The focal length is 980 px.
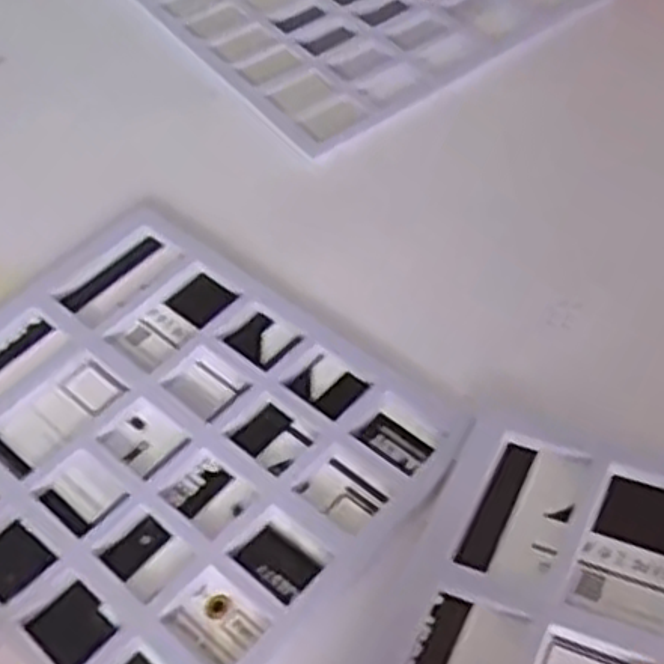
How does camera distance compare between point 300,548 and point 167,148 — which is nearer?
point 300,548

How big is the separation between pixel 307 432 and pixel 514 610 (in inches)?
7.11

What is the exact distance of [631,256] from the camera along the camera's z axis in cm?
67.4

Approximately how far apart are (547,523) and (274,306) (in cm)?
25.6

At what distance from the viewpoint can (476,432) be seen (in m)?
0.596

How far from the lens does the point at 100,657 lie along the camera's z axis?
57.2 centimetres

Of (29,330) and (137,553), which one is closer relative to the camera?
(137,553)

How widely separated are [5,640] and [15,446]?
0.142 metres

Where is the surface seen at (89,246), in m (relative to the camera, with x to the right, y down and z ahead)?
(-0.184, -0.066, 0.771)

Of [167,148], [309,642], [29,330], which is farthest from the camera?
[167,148]

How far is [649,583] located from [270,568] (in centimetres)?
21.6

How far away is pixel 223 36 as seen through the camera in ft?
2.963

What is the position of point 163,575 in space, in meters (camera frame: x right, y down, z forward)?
(-0.096, 0.140, 0.591)

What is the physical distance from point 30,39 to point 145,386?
0.449 m

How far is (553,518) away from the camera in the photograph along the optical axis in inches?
22.04

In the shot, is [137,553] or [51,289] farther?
[51,289]

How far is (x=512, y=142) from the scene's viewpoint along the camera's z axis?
0.684m

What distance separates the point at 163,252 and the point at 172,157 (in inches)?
4.65

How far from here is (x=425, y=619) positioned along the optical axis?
541 millimetres

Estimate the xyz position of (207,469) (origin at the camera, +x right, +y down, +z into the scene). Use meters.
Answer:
(-0.078, 0.086, 0.639)

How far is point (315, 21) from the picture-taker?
91.4cm

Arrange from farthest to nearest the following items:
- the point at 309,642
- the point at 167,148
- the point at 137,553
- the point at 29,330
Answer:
the point at 167,148 > the point at 29,330 > the point at 137,553 > the point at 309,642

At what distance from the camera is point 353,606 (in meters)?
0.559
